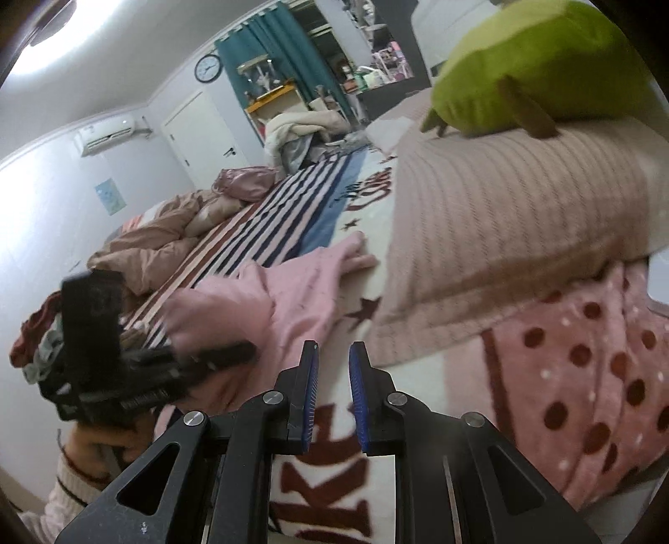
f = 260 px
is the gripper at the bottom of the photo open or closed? it's open, with a gap between its two jaws.
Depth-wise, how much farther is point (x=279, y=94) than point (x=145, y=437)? ~2093 millimeters
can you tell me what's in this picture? a bedroom seen over a bed covered with pillows, blankets and a crumpled pink cloth, with a black gripper at the front and a hand holding another black device on the left.
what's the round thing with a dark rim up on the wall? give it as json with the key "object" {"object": "wall clock"}
